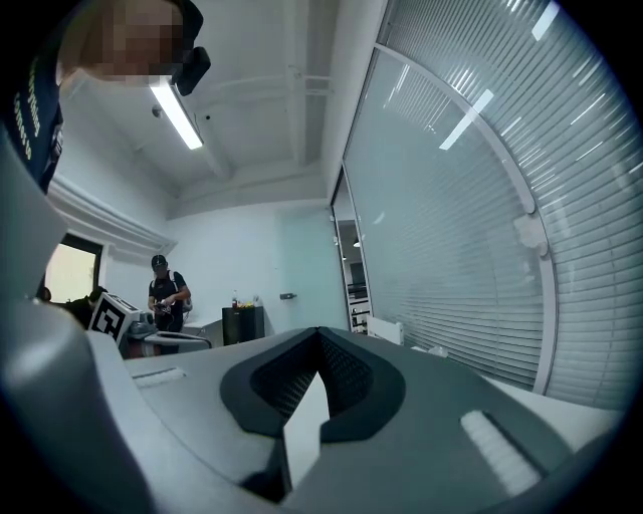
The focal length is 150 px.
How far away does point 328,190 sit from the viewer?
7.704 feet

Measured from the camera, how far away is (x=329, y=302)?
2094 millimetres

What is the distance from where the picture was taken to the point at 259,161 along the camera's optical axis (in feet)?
8.282

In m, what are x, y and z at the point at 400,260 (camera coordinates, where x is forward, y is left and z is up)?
(0.781, -0.446, -0.044)

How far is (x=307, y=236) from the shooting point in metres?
2.269

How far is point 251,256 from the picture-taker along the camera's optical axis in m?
2.134

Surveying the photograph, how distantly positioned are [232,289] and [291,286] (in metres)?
0.885

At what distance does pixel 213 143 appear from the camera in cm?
180.4

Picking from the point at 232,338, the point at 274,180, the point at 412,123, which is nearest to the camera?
the point at 412,123

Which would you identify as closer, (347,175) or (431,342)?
(431,342)

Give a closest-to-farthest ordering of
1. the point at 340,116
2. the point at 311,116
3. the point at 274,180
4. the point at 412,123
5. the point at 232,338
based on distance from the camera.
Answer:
the point at 412,123
the point at 340,116
the point at 232,338
the point at 311,116
the point at 274,180

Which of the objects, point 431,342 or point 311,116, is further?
point 311,116

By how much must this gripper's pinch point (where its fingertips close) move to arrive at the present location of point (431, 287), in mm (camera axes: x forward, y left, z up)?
(457, -492, -100)

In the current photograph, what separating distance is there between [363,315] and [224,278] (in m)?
2.385

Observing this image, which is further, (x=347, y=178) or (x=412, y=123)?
(x=347, y=178)

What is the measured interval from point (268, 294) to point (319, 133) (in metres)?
2.755

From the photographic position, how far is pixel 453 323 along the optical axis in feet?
1.432

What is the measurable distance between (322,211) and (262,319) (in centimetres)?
185.8

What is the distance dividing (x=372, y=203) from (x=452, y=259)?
2.300ft

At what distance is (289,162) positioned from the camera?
8.687ft

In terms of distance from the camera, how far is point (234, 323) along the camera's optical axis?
158.8 cm

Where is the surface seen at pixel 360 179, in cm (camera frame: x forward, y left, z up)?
(115.8, -33.2, 60.8)

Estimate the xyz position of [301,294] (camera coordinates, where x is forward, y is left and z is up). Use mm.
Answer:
(2082, 256, -596)

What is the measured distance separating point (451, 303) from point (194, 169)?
12.386 feet

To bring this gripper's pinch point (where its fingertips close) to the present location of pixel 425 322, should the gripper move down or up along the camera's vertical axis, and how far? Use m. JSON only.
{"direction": "down", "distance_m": 0.283}

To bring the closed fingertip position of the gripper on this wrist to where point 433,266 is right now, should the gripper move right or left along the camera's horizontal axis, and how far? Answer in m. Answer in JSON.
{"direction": "right", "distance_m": 0.484}

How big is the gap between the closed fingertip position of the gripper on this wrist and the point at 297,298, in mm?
2069
